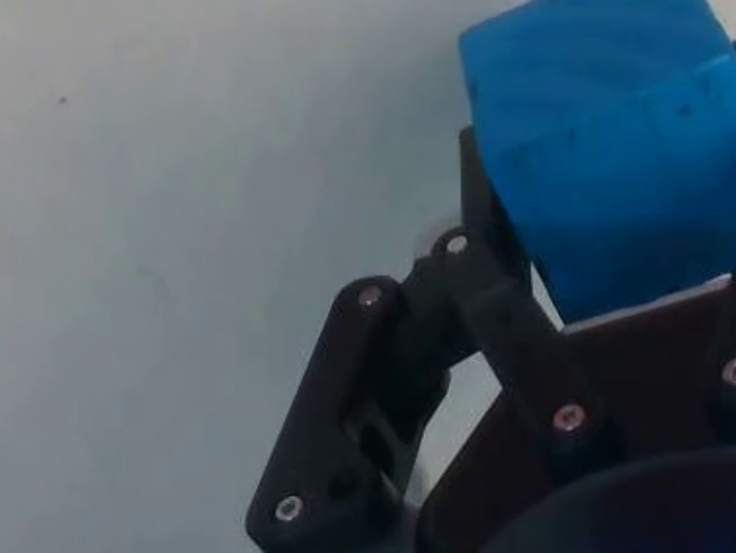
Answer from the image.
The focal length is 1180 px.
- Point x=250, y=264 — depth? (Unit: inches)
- Somewhere near 15.3 in.
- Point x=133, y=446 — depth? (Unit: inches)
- Somewhere near 17.0 in.
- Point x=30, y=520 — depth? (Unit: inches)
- Somewhere near 17.9 in.
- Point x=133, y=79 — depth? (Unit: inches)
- Somewhere near 13.7 in.
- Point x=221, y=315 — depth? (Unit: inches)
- Somewhere near 15.7 in.
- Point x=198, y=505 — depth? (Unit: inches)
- Somewhere near 17.8 in.
